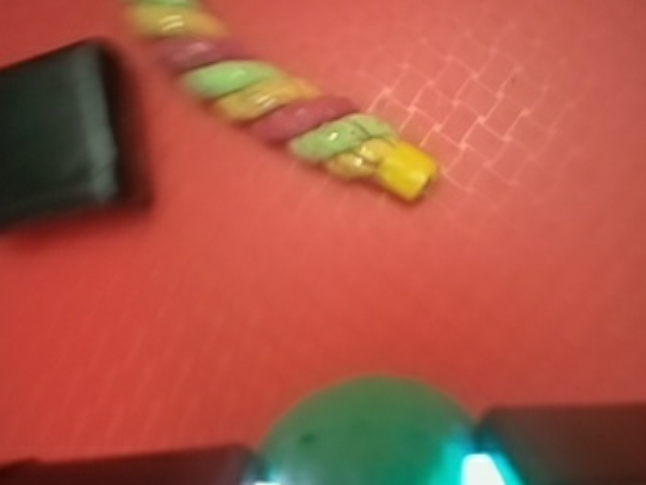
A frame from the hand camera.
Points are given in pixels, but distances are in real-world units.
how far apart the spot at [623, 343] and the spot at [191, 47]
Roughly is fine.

around 14 cm

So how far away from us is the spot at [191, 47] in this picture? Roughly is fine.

around 17 cm

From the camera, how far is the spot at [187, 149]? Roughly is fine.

around 17 cm

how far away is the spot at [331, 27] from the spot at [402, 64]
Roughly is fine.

around 2 cm

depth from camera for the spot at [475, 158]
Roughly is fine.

around 16 cm

